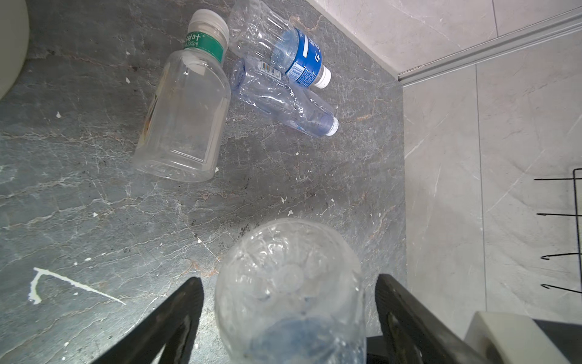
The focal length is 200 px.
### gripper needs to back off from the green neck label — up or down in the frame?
Down

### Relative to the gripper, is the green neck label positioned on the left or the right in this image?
Left

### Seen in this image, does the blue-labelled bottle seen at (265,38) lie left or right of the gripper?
Left

